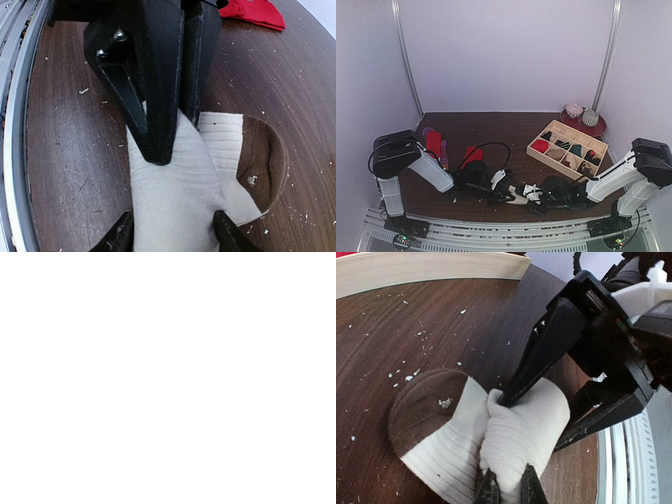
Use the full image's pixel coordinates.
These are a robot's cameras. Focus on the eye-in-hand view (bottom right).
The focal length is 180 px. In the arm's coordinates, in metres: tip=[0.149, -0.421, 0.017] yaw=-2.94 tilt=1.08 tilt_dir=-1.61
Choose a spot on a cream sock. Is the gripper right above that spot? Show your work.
Cream sock: pixel (520, 425)
Spot straight below the gripper: (510, 473)
Error right in the picture ~ -0.001 m
Error up in the picture ~ 0.025 m
Picture right, in the arm's axes = (cos(yaw), sin(yaw)) = (cos(-2.94), sin(-2.94)) = (-0.980, -0.200)
Picture up, in the arm's axes = (-sin(yaw), cos(yaw)) = (0.200, -0.980)
Move = error right * picture right + error up * picture up = -0.001 * (-0.980, -0.200) + 0.025 * (0.200, -0.980) = (0.006, -0.024) m
Goal = tip + move = (0.149, -0.421) + (0.006, -0.024) = (0.155, -0.445) m
Length of the move = sqrt(0.006**2 + (-0.024)**2) = 0.025 m
Lined up (within 0.02 m)? 0.025 >= 0.02, so no
